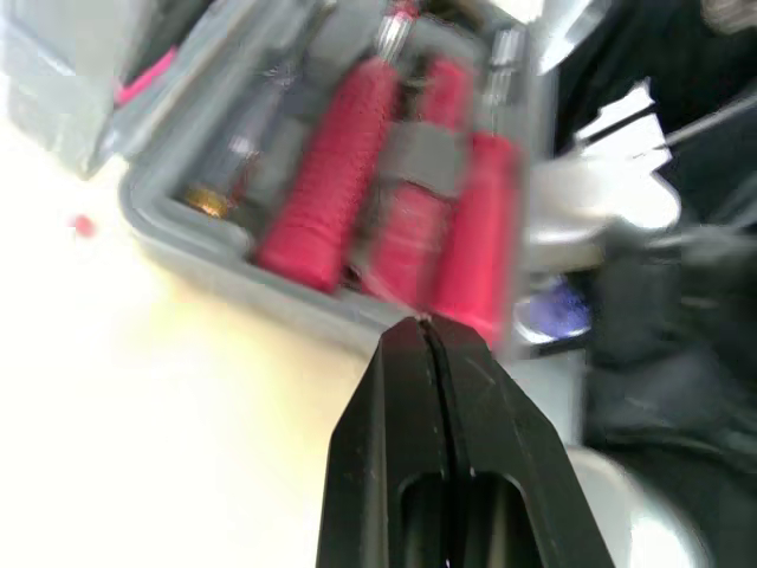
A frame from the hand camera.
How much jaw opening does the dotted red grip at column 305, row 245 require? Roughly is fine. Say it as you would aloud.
two centimetres

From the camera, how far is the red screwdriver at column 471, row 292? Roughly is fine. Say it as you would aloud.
fourteen centimetres

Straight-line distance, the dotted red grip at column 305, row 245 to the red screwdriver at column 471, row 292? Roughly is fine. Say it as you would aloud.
five centimetres

